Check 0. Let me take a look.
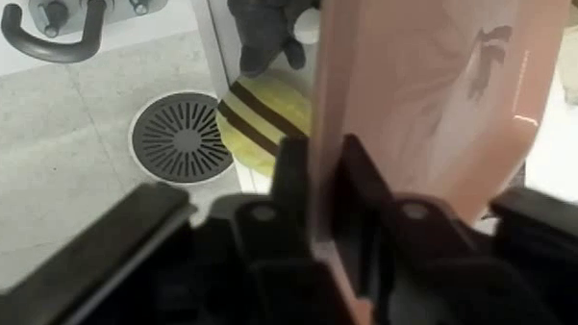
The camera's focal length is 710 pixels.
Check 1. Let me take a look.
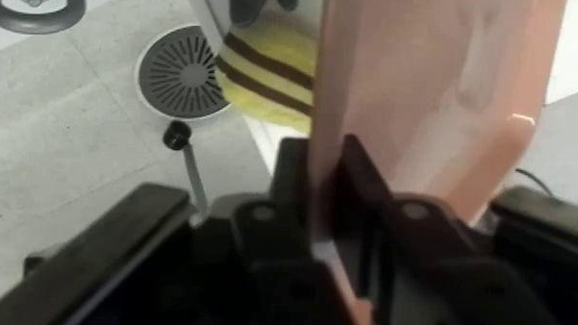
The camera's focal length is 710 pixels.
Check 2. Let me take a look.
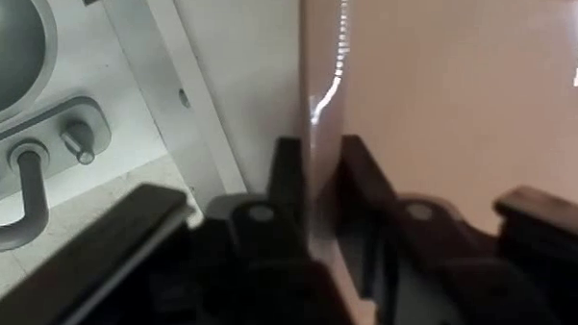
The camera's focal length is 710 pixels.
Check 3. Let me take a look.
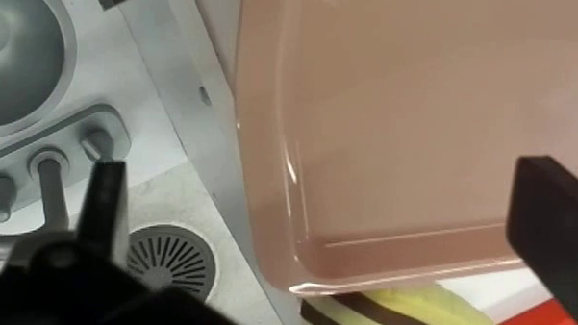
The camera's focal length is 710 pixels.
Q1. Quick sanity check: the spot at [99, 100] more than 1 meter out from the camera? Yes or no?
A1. No

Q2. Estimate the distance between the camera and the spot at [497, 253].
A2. 0.25 meters

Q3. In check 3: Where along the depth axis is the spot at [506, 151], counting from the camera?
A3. 0.24 meters

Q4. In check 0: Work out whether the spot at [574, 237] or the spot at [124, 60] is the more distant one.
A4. The spot at [124, 60]

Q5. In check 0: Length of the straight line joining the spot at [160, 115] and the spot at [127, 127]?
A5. 0.09 meters

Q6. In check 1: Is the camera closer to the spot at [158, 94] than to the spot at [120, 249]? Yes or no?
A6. No

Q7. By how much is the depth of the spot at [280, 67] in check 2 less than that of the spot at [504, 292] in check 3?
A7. 0.10 meters

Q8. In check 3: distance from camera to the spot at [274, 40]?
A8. 0.19 meters

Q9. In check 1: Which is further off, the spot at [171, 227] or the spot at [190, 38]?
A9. The spot at [190, 38]

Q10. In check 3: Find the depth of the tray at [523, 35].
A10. 0.22 meters

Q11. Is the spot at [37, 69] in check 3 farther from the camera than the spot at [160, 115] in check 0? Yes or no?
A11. No

